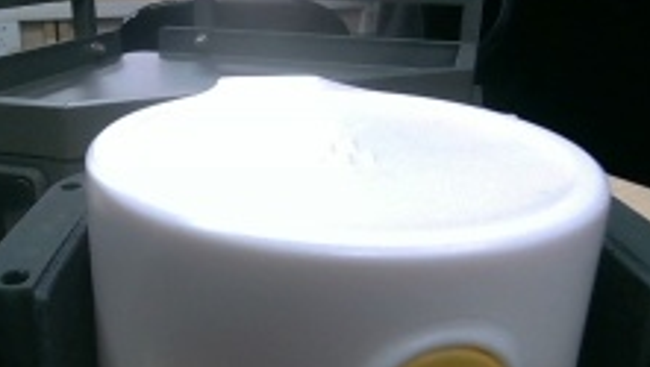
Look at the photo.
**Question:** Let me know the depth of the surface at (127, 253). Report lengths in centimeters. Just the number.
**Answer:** 6.4

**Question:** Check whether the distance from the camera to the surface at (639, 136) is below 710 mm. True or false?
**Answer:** false

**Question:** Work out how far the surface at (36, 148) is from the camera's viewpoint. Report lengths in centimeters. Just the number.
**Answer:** 21.4

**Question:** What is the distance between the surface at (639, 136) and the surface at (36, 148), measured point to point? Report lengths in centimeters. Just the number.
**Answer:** 147.6

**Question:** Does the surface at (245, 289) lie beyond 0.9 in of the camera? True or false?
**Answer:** true

